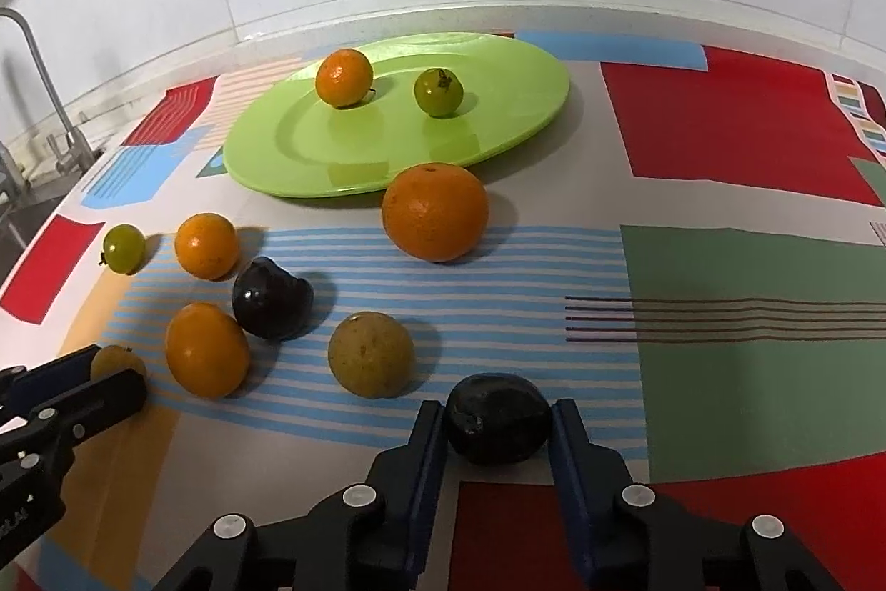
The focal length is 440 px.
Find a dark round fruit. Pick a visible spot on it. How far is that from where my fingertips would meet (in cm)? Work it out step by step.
Where the fingertips would meet: pixel (501, 415), depth ≈ 12.9 cm
Dark round fruit: pixel (496, 416), depth ≈ 10.9 cm
Ahead = object depth - fingertip depth = 10.9 - 12.9 = -2.0 cm
Right of the fingertips ≈ -0.1 cm
Down from the fingertips ≈ -0.5 cm
Distance = sqrt(ahead^2 + right^2 + down^2) = sqrt((-2.0)^2 + (-0.1)^2 + (-0.5)^2) = 2.1 cm
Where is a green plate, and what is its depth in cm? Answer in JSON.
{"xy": [290, 146], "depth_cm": 23.6}
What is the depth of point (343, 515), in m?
0.069
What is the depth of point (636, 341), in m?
0.147
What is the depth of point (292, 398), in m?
0.138
